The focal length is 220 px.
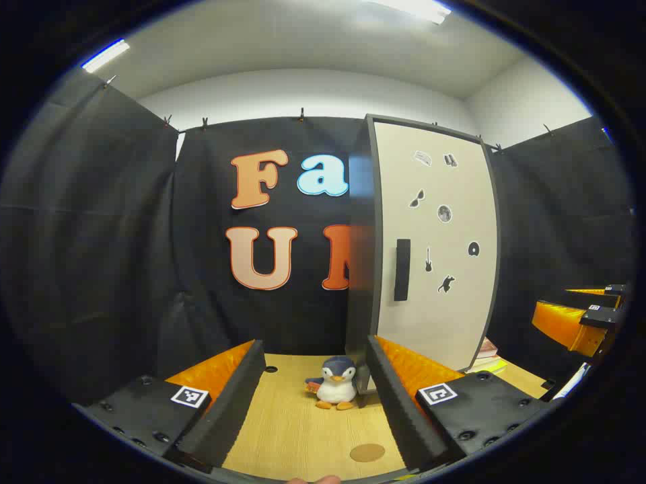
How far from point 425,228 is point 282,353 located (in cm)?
92.3

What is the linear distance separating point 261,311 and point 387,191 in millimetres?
805

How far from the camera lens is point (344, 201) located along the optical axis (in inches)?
37.91

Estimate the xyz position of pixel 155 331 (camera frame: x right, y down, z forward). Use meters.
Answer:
(-0.718, 0.432, 0.644)

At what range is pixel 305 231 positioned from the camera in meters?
0.94

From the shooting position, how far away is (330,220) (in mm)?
948

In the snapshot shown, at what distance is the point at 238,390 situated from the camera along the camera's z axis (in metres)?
0.08

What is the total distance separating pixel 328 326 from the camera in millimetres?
936

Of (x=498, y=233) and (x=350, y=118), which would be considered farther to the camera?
(x=350, y=118)

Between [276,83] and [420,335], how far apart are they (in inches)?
63.84

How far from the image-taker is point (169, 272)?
0.79 meters

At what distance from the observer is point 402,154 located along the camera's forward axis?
0.46 meters

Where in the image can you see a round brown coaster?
(367, 452)

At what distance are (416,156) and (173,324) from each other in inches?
45.23

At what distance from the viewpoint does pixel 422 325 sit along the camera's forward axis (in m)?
0.46

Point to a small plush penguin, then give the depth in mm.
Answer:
[335,383], 514 mm

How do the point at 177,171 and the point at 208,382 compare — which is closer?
the point at 208,382

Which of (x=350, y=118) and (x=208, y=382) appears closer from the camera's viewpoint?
(x=208, y=382)

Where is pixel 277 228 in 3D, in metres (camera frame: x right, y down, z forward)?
(-0.197, -0.068, 0.930)

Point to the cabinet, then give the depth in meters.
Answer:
(435, 249), 0.460 meters
